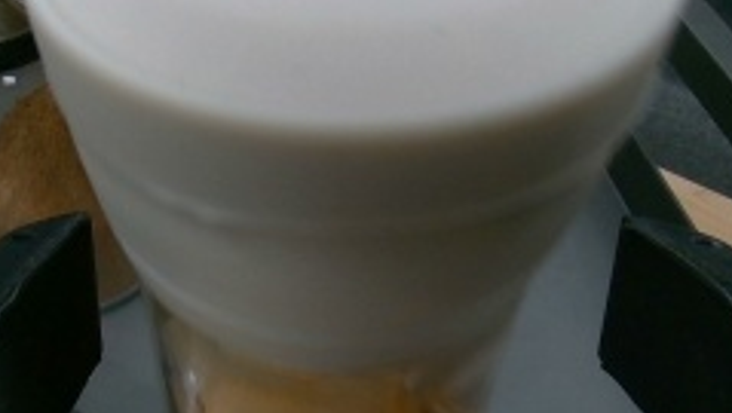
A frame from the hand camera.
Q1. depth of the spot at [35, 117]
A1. 4.8 inches.

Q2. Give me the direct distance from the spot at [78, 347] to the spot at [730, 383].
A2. 3.1 inches.

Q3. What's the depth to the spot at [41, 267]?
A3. 2.9 inches.

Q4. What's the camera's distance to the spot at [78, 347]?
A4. 3.4 inches.

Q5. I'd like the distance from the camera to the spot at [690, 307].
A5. 3.3 inches.

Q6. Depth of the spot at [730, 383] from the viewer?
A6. 3.0 inches.

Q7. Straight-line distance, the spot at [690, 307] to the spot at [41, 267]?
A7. 3.0 inches.

